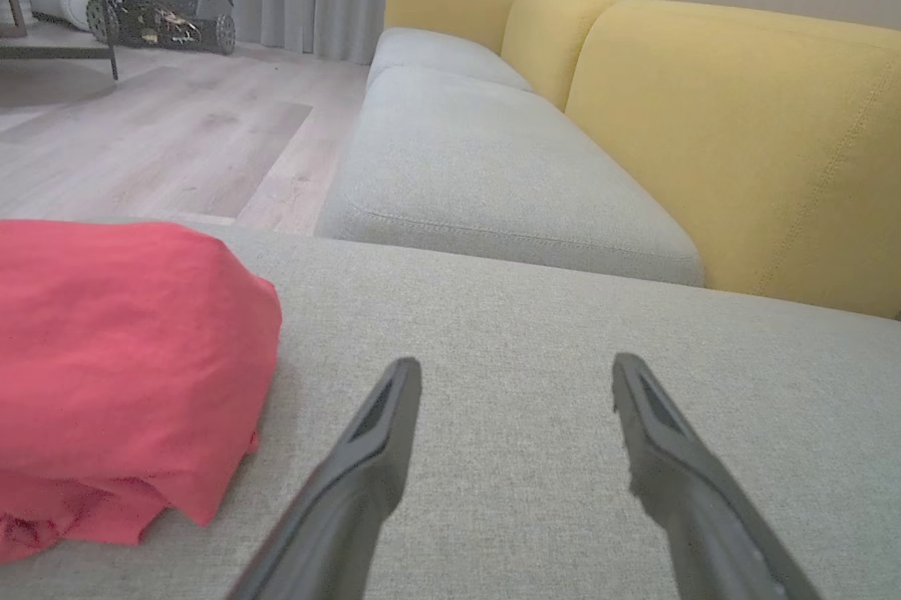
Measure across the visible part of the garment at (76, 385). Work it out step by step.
True size ≈ 12.9 cm
Opposite edges: (76, 224), (76, 538)
Size in pixels = 538 - 224 = 314 px
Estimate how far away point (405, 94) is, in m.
1.055
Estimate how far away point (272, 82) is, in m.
2.349
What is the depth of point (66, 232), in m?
0.200
